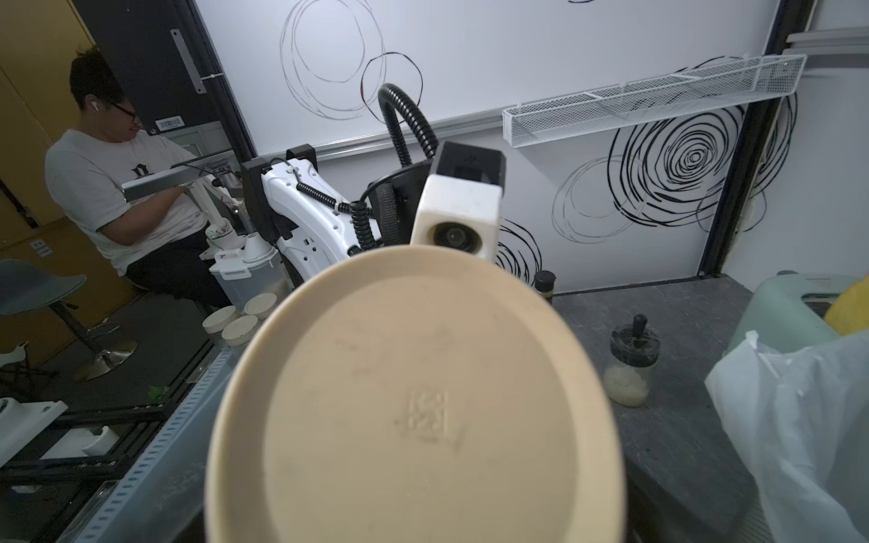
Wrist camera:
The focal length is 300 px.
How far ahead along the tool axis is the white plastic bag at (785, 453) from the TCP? ~4.1 cm
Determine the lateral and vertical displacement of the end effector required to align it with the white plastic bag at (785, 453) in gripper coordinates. 18.8 cm right and 6.3 cm down
